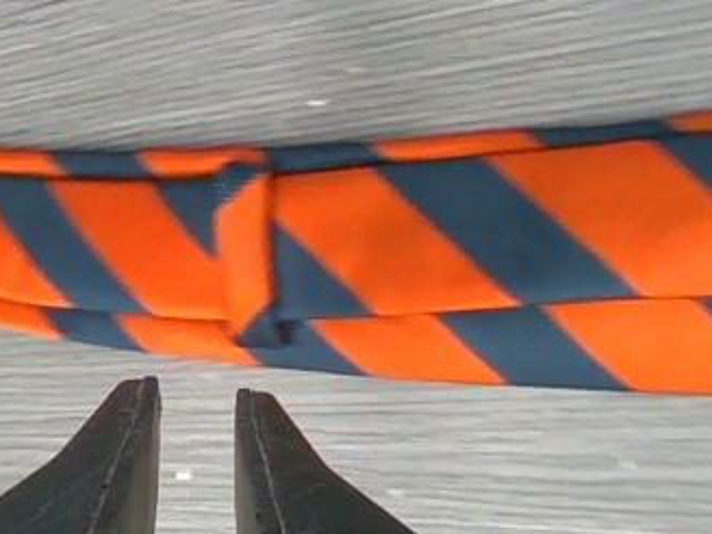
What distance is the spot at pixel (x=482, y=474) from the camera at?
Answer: 24.1 cm
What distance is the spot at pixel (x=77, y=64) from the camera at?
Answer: 23.3 cm
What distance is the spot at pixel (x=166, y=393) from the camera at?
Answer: 25.6 cm
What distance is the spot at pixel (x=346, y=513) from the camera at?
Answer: 9.2 cm
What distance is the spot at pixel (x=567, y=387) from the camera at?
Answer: 22.3 cm
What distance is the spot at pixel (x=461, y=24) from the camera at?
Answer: 21.0 cm
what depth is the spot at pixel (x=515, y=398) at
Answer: 23.3 cm
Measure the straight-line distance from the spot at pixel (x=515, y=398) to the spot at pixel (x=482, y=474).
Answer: 2.3 cm
